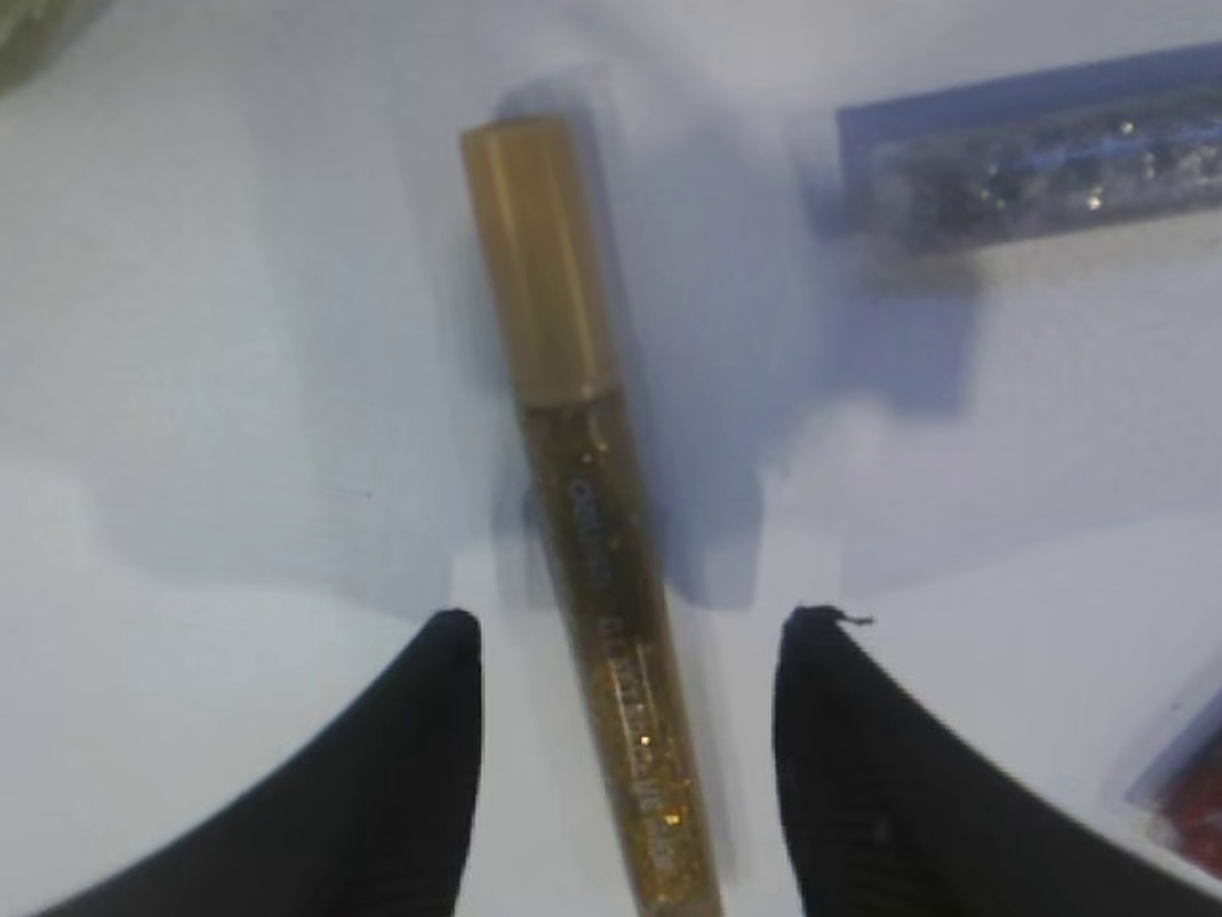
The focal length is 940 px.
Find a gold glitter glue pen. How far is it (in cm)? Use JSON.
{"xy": [524, 172], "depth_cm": 10.7}
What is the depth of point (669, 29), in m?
0.108
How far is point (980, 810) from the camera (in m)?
0.075
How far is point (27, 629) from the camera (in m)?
0.137
